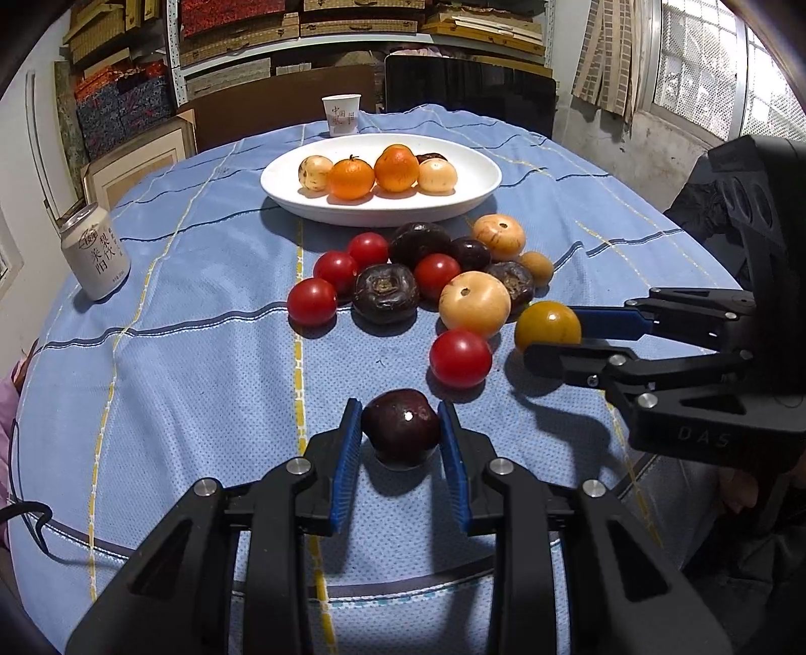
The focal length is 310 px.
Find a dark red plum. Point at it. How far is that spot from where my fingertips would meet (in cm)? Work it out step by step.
Where the fingertips would meet: pixel (397, 413), depth ≈ 13.1 cm
Dark red plum: pixel (402, 423), depth ≈ 10.7 cm
Forward = object depth − fingertip depth = 10.7 − 13.1 = -2.4 cm
Right of the fingertips ≈ 0.2 cm
Down from the fingertips ≈ -0.2 cm
Total distance = √(forward² + right² + down²) = √((-2.4)² + 0.2² + (-0.2)²) = 2.4 cm
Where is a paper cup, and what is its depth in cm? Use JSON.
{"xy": [341, 115], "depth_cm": 45.9}
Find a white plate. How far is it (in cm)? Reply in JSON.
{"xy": [474, 166], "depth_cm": 32.7}
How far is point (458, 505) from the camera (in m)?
0.07
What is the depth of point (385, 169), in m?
0.27
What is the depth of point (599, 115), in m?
1.07
